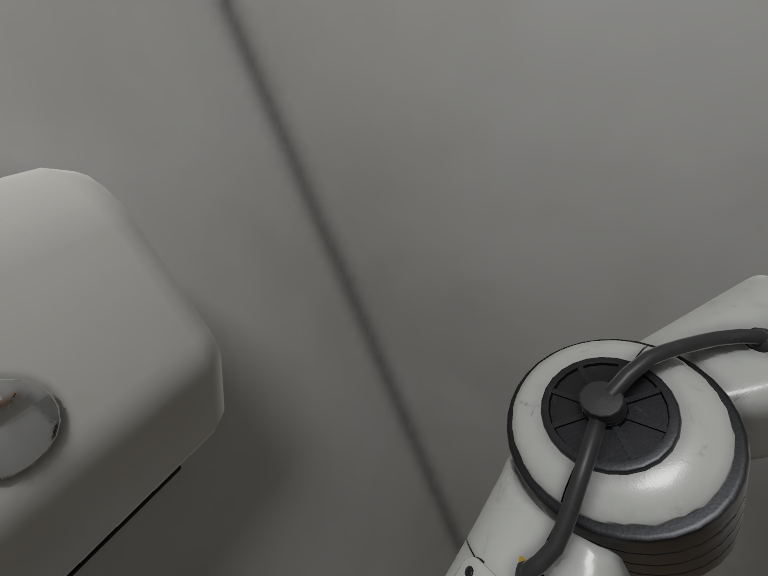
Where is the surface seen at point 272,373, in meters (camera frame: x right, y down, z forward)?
(-0.154, 0.118, 0.542)

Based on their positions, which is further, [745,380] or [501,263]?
[501,263]

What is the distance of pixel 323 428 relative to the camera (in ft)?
2.014

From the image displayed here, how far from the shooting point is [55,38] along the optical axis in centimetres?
36.7

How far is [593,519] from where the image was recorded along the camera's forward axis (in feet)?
0.469

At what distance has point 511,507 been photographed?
16.4 cm

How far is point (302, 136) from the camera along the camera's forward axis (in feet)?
1.864

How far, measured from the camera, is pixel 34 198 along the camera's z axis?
9.16 inches

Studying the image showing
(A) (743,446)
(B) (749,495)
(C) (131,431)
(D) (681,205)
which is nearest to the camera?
(A) (743,446)

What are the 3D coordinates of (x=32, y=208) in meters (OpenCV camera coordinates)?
(-0.205, -0.046, 0.229)

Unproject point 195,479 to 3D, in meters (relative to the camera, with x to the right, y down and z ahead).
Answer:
(-0.214, 0.218, 0.446)

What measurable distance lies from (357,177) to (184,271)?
259 millimetres

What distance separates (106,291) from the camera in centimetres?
24.5

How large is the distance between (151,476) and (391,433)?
0.520 meters

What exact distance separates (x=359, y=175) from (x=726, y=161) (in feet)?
1.317

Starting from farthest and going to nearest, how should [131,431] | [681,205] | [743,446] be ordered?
[681,205], [131,431], [743,446]

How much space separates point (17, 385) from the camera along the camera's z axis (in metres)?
0.205

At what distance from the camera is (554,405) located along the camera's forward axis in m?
0.169

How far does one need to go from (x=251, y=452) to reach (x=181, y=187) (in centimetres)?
33.9

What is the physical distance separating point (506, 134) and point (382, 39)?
178mm

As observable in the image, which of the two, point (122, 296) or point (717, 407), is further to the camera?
point (122, 296)

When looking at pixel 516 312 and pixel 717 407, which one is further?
pixel 516 312

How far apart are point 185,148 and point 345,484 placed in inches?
21.58
